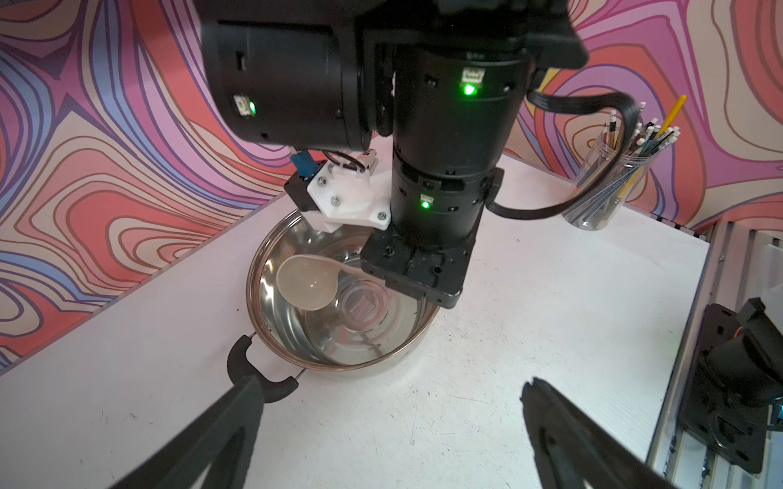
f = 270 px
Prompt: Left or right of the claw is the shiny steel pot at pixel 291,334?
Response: Left

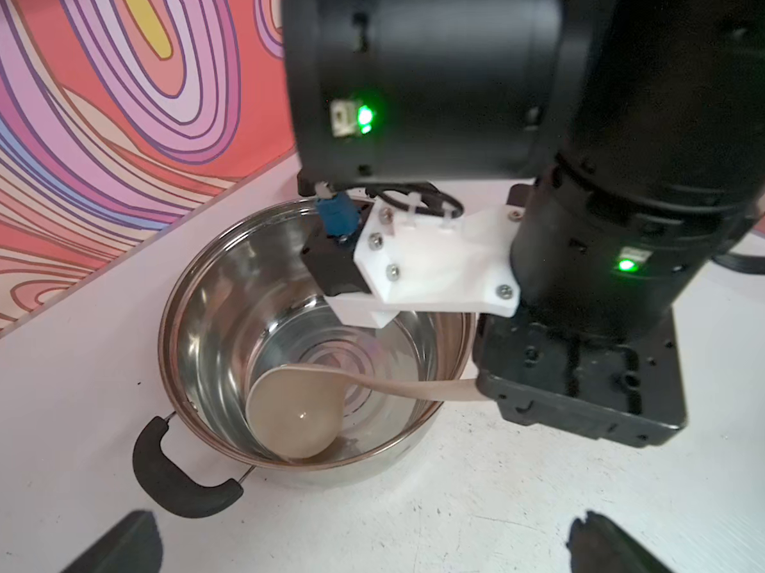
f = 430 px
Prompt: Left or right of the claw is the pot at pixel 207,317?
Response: Left

